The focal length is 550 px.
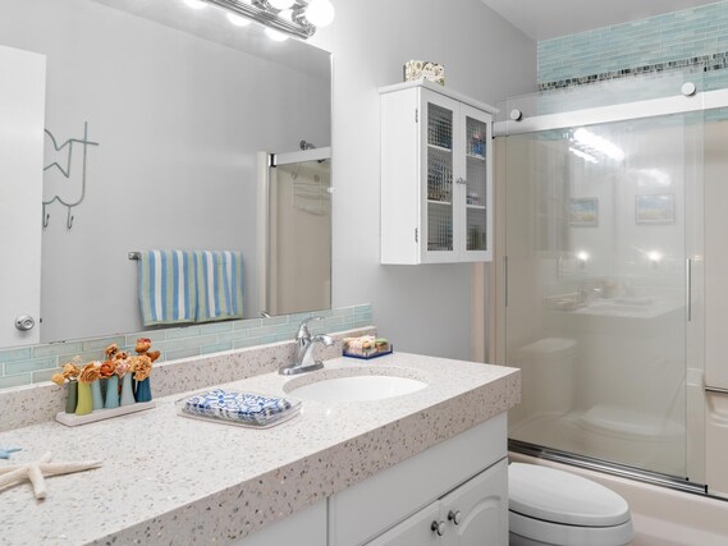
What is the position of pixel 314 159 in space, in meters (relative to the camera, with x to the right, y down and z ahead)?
(-0.17, -0.39, 1.87)

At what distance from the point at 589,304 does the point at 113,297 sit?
6.91 ft

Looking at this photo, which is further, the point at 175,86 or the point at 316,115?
the point at 316,115

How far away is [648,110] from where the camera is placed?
2376 mm

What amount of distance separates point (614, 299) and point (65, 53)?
7.62 ft

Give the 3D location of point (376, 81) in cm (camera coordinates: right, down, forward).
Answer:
(5, -75, 216)

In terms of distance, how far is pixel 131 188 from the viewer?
1.37m

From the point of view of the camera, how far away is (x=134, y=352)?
1369 millimetres

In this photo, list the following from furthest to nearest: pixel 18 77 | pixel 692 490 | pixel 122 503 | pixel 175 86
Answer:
pixel 692 490, pixel 175 86, pixel 18 77, pixel 122 503

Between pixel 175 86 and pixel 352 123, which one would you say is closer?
pixel 175 86

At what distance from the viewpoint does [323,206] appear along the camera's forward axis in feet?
6.29

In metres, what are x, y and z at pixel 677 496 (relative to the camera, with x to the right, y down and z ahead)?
(1.30, 0.93, 2.26)

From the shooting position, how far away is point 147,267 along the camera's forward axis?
141cm

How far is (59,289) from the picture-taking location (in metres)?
1.26

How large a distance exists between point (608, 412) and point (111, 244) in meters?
2.27

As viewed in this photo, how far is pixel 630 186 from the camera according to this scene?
8.09 ft

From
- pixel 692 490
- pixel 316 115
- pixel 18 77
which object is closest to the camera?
pixel 18 77

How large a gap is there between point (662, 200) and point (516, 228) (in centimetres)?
67

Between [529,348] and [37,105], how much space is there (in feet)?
7.62

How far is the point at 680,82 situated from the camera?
2309mm

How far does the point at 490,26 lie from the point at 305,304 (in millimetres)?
2037

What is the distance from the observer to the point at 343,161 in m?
2.00
